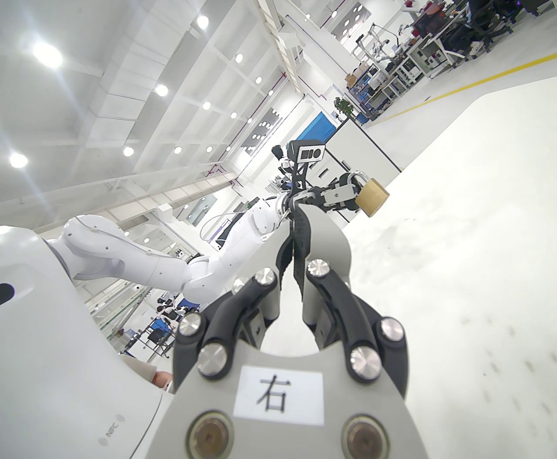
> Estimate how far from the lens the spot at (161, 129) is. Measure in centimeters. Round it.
417 cm
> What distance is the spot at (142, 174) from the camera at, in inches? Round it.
181 in
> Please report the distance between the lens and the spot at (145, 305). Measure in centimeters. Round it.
500 cm
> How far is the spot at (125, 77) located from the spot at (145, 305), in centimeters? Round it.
496 cm
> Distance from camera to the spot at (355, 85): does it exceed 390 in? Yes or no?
no
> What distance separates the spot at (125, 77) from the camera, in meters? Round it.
2.81 m
